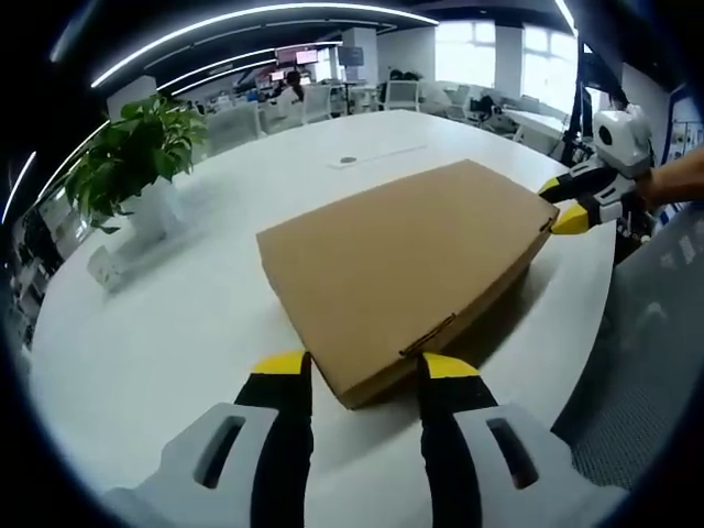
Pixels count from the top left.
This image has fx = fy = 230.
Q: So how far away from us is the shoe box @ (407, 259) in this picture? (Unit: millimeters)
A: 162 millimeters
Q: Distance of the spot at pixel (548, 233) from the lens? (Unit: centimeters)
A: 18.7 centimeters
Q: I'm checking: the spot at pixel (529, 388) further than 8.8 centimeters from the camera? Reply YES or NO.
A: YES
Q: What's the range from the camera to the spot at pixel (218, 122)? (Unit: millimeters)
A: 1316 millimeters
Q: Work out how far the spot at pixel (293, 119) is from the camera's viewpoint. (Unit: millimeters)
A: 2242 millimeters
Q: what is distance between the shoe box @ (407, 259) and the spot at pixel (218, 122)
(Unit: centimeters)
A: 190.2 centimeters
